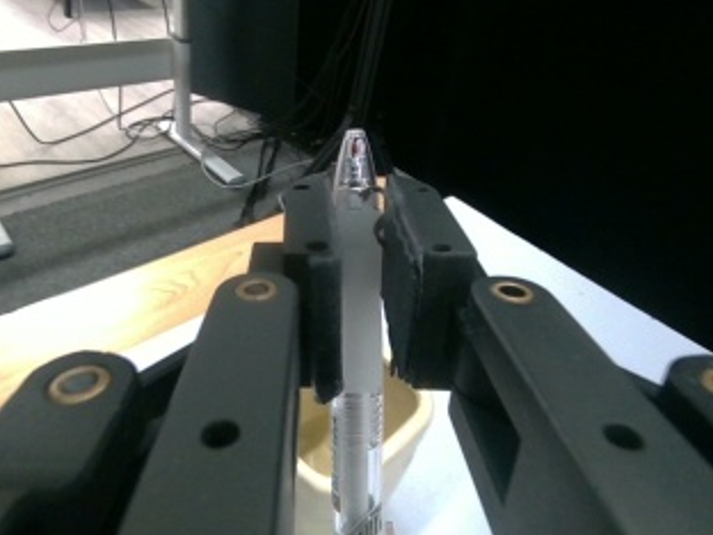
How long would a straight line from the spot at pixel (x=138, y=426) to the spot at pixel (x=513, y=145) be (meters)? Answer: 1.340 meters.
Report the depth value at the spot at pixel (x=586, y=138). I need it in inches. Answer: 45.5 inches.
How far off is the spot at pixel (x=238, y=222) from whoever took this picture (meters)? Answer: 1.534 meters.
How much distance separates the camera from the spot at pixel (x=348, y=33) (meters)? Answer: 1.544 meters.
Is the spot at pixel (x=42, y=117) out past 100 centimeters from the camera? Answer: Yes.
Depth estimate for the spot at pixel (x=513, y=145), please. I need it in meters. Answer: 1.289 meters.
